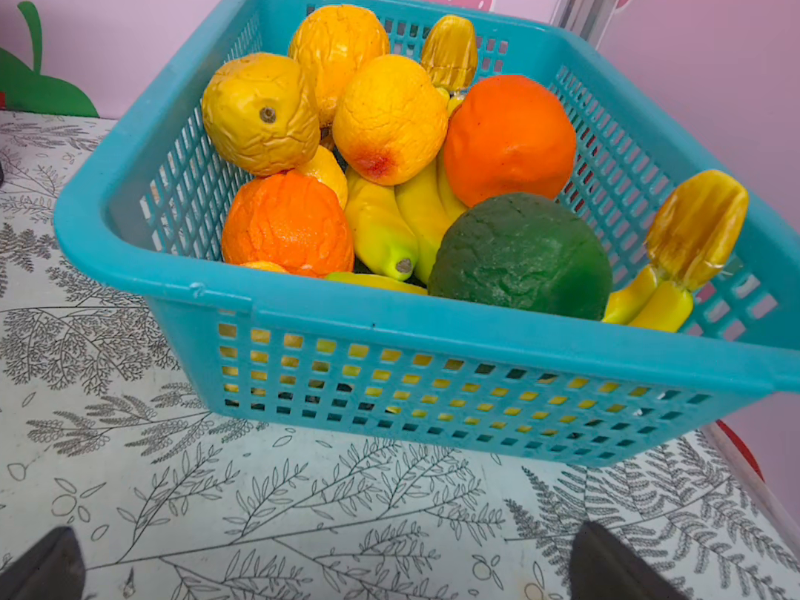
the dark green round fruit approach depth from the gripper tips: 3.8 inches
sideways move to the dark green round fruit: 2.7 inches right
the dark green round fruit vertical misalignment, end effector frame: 0.6 inches up
